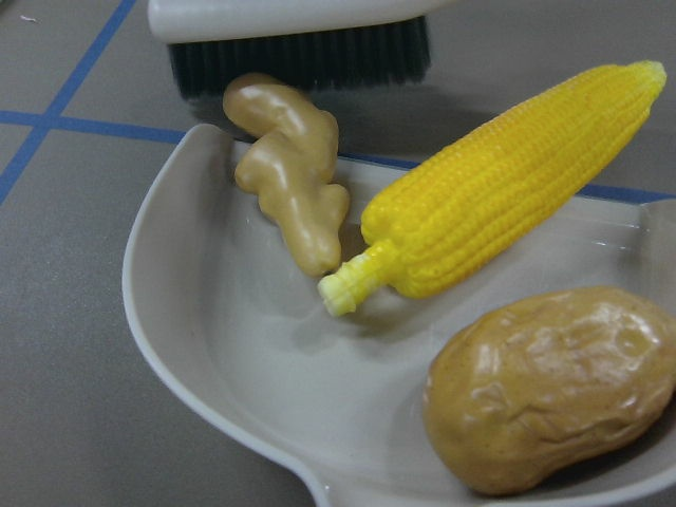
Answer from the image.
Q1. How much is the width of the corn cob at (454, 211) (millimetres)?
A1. ~49mm

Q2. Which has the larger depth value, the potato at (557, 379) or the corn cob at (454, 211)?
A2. the corn cob

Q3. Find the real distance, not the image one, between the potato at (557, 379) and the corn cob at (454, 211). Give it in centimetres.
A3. ~7.3cm

